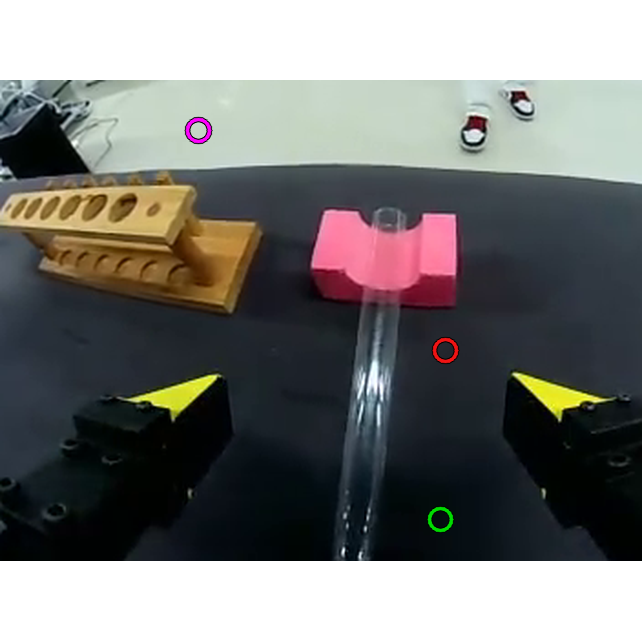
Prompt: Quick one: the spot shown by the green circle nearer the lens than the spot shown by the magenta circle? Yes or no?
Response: yes

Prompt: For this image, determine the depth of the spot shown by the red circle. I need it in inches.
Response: approximately 8.3 inches

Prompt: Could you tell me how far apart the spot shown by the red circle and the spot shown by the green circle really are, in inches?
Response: approximately 3.8 inches

